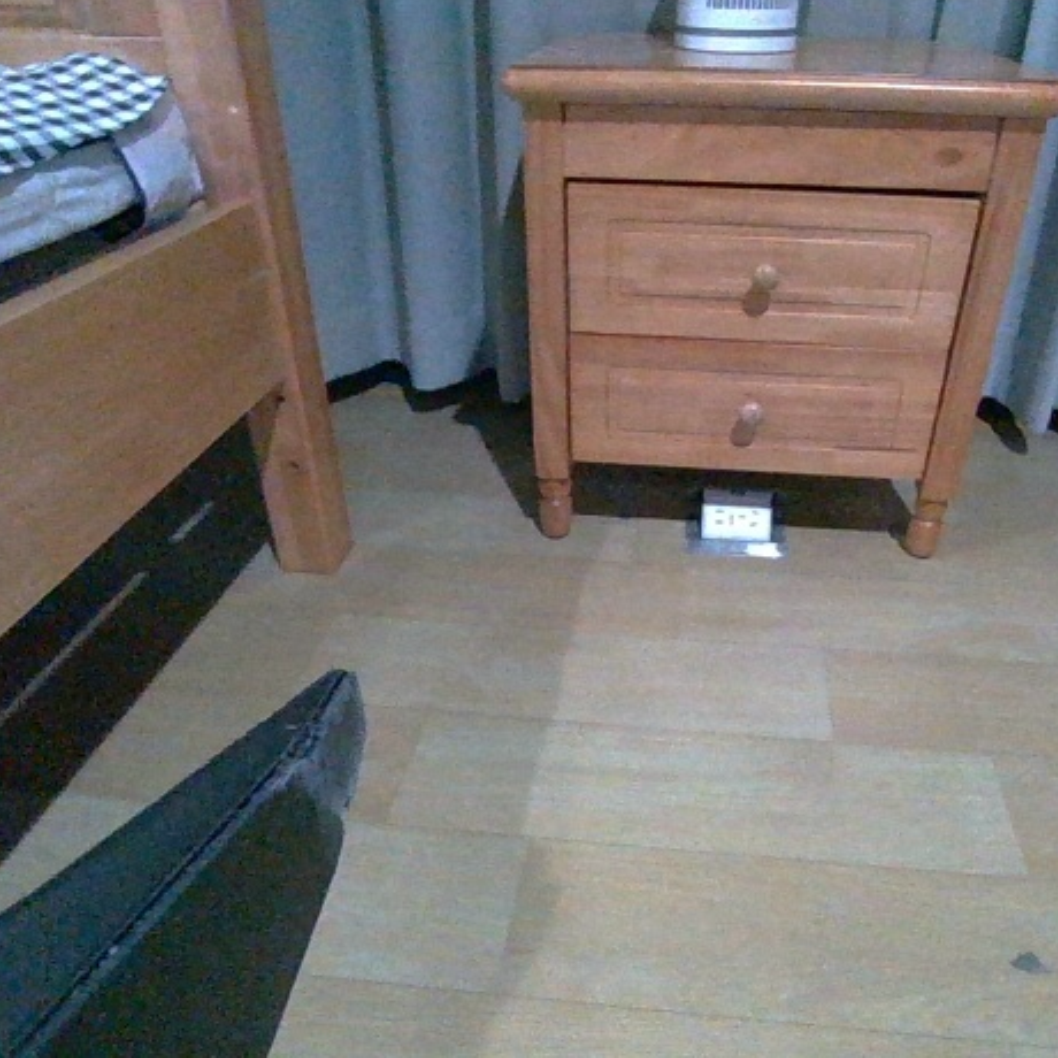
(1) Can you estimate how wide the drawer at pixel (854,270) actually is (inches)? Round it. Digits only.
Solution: 5
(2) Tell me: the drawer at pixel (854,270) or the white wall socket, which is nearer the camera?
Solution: drawer
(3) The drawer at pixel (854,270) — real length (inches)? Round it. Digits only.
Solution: 14
